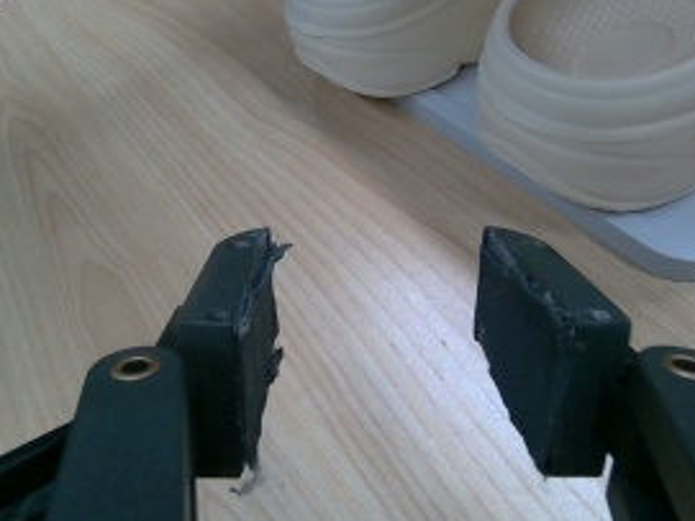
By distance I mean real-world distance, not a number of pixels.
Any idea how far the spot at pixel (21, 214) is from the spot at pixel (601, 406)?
About 29.5 cm.

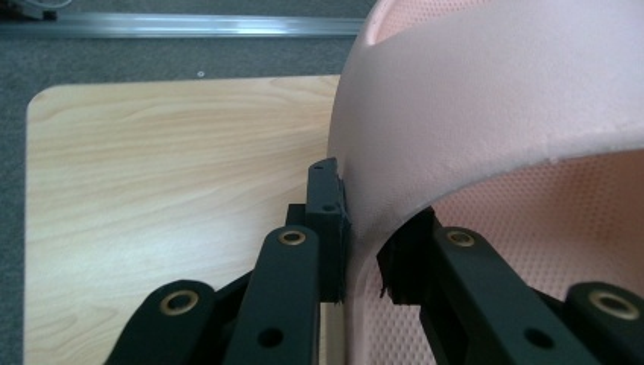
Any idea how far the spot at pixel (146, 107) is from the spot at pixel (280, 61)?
About 97.0 cm.

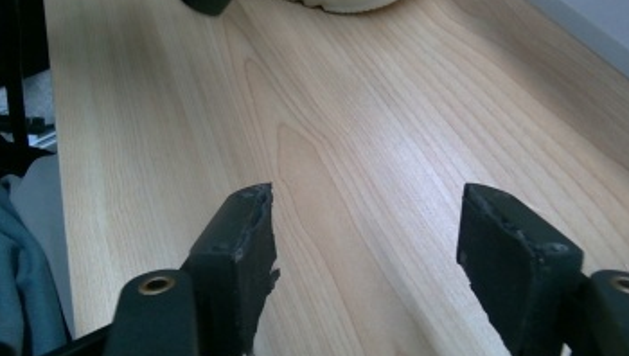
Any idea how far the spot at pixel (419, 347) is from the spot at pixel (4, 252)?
About 20.5 cm.

